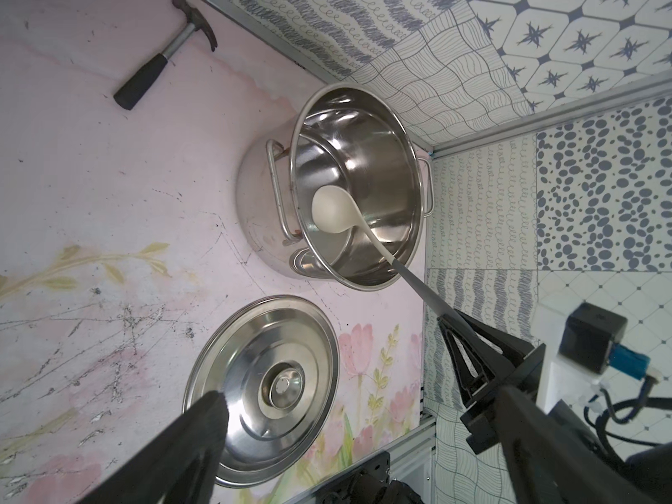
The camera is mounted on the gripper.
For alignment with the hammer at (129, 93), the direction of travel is left.
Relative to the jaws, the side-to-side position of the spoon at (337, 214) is 36 millimetres left.
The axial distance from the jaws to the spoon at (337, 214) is 338 millimetres.
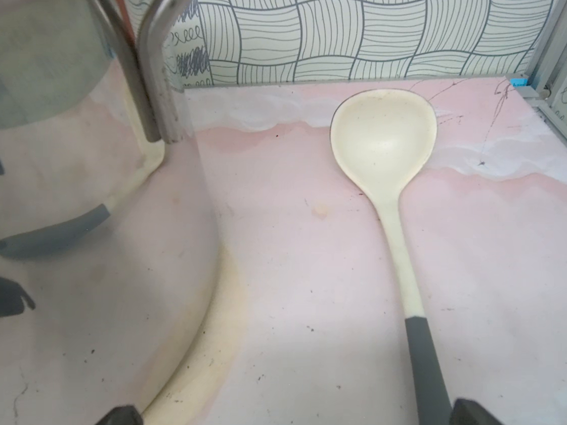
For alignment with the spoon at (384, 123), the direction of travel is right.
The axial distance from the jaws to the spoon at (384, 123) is 204 millimetres.
